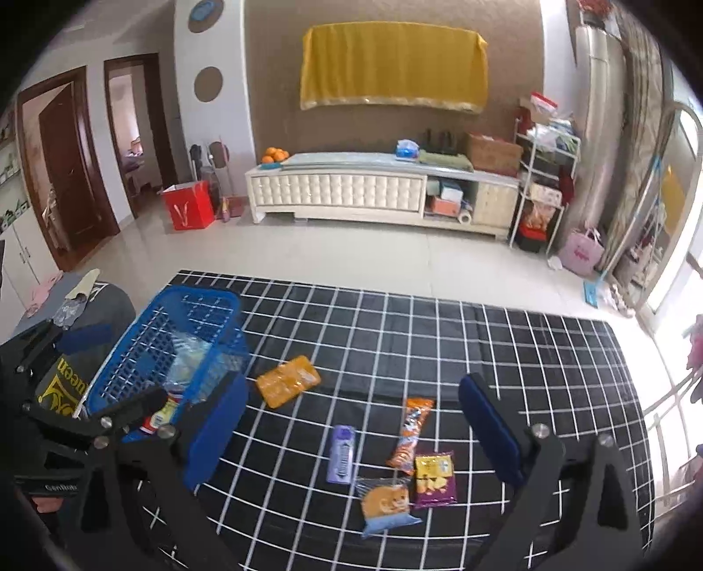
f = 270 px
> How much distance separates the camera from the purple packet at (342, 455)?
approximately 28.7 cm
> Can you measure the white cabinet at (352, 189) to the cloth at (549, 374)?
approximately 139.1 cm
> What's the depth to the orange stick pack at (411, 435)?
approximately 30.3 cm
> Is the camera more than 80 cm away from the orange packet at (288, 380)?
no
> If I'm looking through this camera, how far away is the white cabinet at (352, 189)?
approximately 147.5 cm
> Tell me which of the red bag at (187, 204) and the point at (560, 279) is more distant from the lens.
the red bag at (187, 204)
